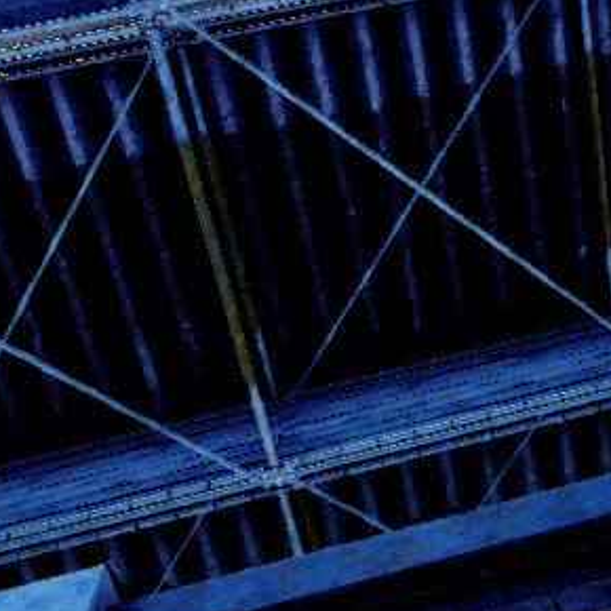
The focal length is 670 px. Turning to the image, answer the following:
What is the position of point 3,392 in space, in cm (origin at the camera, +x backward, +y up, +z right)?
(-757, -92, -316)

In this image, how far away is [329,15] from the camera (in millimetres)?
6481

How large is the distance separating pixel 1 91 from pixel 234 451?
4088 mm

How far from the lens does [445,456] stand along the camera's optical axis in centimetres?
799

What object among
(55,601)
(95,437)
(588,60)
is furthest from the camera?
(95,437)

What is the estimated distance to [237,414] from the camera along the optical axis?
311 inches

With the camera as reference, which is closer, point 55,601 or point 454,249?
point 55,601

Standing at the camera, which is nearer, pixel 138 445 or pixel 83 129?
pixel 83 129

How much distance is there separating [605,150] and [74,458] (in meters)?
6.64

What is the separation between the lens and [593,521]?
3290 millimetres

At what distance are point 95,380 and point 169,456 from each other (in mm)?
1293

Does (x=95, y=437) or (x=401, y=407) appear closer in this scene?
(x=401, y=407)

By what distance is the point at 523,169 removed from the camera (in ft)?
23.2

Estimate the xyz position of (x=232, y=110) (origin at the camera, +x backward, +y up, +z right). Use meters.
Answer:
(-6.85, 1.95, -0.69)

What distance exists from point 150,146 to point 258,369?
104 inches

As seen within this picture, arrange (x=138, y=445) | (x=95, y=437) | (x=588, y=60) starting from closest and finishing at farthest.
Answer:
(x=588, y=60)
(x=138, y=445)
(x=95, y=437)

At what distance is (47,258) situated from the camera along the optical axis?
7.11 metres

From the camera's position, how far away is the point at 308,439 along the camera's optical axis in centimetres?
661

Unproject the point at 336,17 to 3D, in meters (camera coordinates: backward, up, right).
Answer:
(-6.74, 2.89, 0.33)

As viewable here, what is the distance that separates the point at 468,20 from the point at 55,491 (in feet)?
20.4

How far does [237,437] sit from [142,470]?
952 millimetres

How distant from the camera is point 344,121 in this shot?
6.97 meters

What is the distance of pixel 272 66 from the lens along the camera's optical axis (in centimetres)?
673
